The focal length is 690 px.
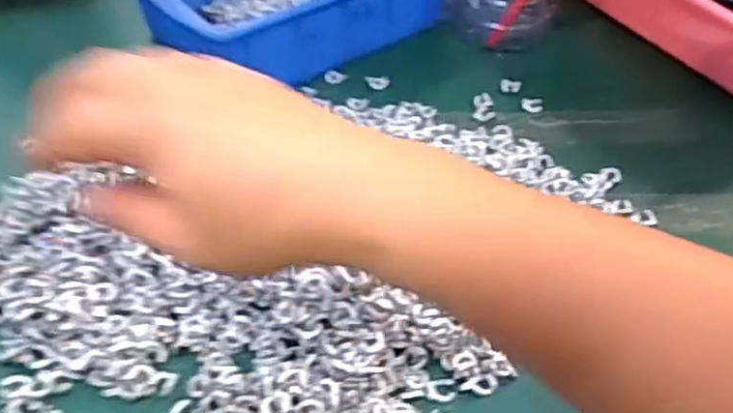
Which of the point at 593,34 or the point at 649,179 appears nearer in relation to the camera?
the point at 649,179

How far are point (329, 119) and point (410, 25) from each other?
44.3cm

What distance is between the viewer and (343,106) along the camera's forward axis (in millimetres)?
579

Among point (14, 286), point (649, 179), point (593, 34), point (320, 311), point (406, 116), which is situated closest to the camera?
point (320, 311)

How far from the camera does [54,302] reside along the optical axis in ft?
1.433

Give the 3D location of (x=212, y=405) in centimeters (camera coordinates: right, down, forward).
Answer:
(-8.1, 11.0, 38.9)

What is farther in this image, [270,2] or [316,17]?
[270,2]

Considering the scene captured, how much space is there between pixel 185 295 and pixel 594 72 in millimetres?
384

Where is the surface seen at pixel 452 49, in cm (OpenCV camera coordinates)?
(8.2, -14.2, 64.2)

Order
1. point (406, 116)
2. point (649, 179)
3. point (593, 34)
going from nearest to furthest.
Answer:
point (649, 179), point (406, 116), point (593, 34)

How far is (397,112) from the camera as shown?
0.568 m

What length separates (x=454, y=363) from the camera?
1.272 feet

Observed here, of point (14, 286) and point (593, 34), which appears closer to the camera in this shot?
point (14, 286)

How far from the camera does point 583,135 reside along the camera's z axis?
536 millimetres

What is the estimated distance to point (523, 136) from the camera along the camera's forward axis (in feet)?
1.776

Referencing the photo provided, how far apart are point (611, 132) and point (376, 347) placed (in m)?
0.277

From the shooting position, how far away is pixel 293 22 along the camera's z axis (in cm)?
57.6

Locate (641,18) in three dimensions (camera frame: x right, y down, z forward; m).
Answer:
(0.253, -0.172, 0.612)

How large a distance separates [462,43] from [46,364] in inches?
16.83

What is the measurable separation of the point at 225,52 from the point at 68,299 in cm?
21.9

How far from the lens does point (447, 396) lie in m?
0.381

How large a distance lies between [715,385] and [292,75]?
0.460 m

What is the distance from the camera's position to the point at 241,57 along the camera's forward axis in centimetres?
56.5
